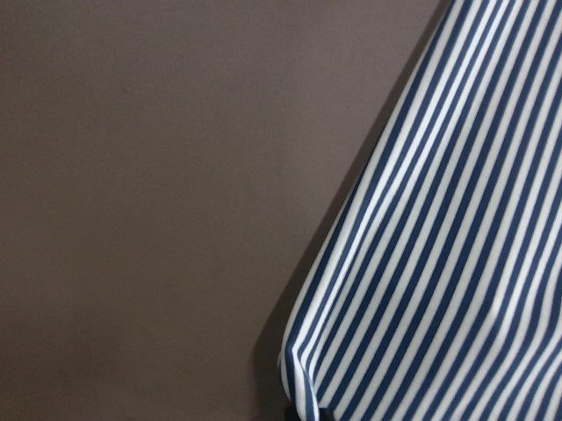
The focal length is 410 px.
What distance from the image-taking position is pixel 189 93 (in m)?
0.163

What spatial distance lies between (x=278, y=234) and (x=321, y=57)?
73mm

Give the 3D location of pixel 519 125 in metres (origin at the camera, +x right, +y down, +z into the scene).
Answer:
(0.094, -0.035, 0.161)

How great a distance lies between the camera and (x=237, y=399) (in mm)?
156

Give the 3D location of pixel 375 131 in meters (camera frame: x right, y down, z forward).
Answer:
(0.037, -0.032, 0.162)

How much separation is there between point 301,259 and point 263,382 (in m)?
0.049

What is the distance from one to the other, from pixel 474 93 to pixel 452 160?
0.095 feet

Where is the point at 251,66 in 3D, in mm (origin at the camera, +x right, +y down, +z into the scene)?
(-12, -59, 164)

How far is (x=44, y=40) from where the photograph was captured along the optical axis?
0.165 meters

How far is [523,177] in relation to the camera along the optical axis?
16.0cm

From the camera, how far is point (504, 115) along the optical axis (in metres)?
0.162

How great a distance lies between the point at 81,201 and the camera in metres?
0.161

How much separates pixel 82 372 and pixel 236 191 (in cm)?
9.1

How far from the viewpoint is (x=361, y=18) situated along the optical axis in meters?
0.165

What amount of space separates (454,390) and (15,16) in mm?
229

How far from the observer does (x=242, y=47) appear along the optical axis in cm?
16.4

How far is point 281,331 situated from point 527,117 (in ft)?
0.422

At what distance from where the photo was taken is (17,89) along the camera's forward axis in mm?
164
